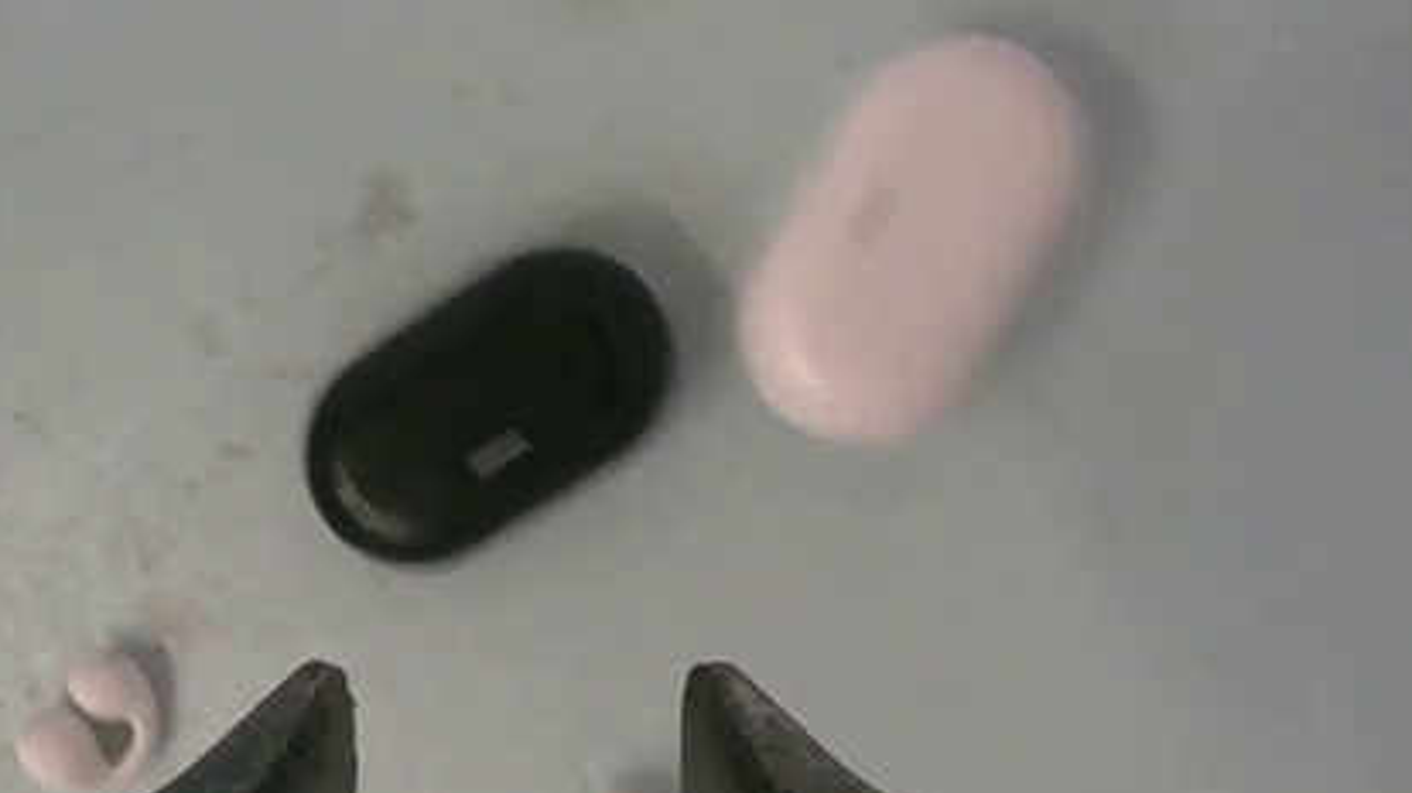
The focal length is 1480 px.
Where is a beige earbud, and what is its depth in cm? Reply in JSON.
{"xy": [56, 746], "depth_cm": 27.1}
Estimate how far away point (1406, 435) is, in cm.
24.1
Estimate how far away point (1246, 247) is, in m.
0.241
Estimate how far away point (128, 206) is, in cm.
26.7
